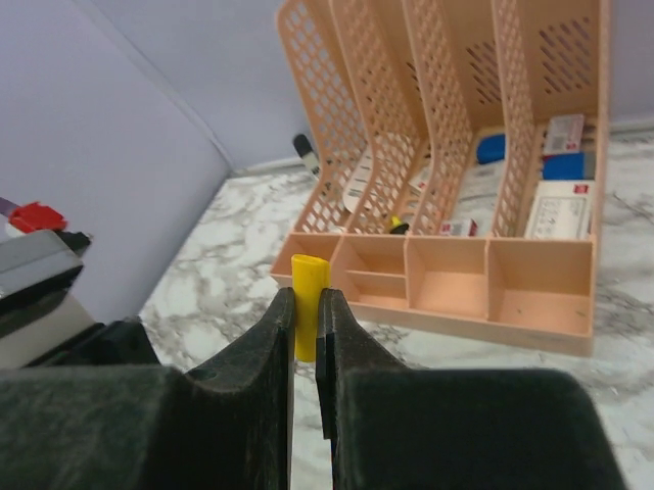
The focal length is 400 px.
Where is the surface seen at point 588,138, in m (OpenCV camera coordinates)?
(0.310, -0.130, 0.477)

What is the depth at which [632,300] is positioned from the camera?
35.9cm

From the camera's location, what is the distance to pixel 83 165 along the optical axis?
66.9 cm

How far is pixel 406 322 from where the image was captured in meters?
0.44

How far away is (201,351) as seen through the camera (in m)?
0.58

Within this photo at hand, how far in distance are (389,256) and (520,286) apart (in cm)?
13.8

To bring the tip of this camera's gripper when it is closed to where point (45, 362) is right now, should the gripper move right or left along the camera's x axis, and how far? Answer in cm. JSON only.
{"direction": "left", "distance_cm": 12.3}

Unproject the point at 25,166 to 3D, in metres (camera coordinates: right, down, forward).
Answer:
(-0.462, -0.122, 0.605)

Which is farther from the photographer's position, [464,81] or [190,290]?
[190,290]

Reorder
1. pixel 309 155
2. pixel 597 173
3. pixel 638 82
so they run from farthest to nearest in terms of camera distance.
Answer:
pixel 309 155, pixel 638 82, pixel 597 173

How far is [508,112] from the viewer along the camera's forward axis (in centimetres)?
40.4

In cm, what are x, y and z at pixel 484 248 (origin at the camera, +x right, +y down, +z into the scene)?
(14.6, 0.2, 37.7)

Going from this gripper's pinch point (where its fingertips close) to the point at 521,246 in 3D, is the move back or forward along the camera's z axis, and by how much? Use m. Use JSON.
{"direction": "forward", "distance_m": 0.205}

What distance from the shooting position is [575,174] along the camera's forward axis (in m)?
0.44

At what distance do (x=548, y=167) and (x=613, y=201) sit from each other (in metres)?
0.08

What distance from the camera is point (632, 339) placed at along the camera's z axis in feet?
1.12

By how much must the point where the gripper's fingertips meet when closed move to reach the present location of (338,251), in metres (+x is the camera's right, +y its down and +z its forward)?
(0.018, -0.013, 0.301)

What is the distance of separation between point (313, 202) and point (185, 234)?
406 mm

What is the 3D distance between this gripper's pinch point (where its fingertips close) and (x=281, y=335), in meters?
0.05

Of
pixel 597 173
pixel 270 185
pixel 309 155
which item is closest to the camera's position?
pixel 597 173

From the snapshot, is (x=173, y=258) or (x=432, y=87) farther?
(x=173, y=258)

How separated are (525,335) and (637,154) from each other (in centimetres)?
26.4

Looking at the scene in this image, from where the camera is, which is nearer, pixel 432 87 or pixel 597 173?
pixel 597 173

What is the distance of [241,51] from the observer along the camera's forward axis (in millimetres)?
634

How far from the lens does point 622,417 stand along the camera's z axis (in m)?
0.31

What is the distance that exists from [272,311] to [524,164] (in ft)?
1.48

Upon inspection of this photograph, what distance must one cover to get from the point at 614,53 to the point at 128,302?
811 mm
